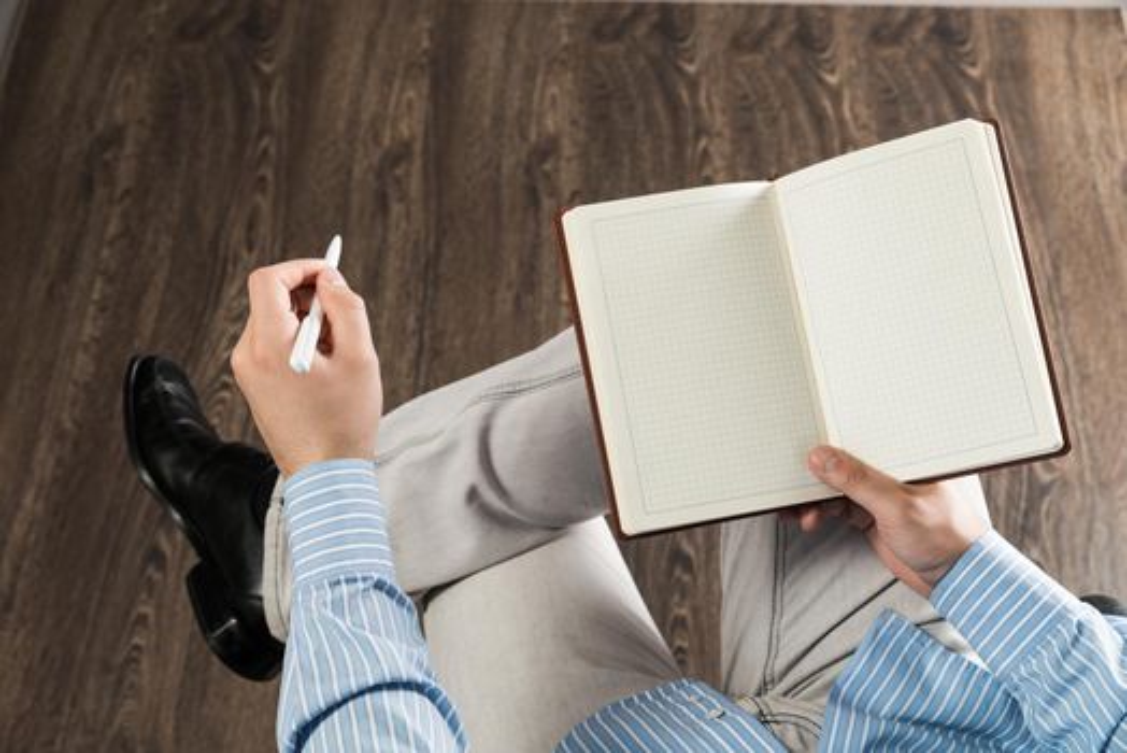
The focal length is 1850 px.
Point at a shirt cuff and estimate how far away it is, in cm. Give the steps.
Location: (1003, 603)
Opposite edges: (951, 569), (1052, 635)
Span in the image = sqrt((1052 - 951)**2 + (635 - 569)**2) = 121 px
Real span ~ 7.5 cm
Distance from the camera = focal length * real span / span in the image = 1850 * 7.5 / 121 = 114.7 cm
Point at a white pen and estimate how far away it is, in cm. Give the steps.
Location: (312, 321)
Opposite edges: (297, 371), (338, 235)
Span in the image = sqrt((338 - 297)**2 + (371 - 235)**2) = 142 px
Real span ~ 8.3 cm
Distance from the camera = focal length * real span / span in the image = 1850 * 8.3 / 142 = 108.1 cm
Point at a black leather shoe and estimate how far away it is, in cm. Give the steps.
Location: (207, 510)
Opposite edges: (151, 356), (267, 678)
Span in the image = sqrt((267 - 151)**2 + (678 - 356)**2) = 342 px
Real span ~ 28.3 cm
Distance from the camera = focal length * real span / span in the image = 1850 * 28.3 / 342 = 153.1 cm
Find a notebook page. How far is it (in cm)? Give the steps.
Location: (917, 306)
Opposite edges: (874, 147), (964, 465)
Span in the image = sqrt((964 - 874)**2 + (465 - 147)**2) = 330 px
Real span ~ 21.2 cm
Distance from the camera = focal length * real span / span in the image = 1850 * 21.2 / 330 = 118.8 cm
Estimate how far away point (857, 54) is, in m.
1.994
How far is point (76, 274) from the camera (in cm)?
183.5
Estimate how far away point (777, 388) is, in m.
1.216
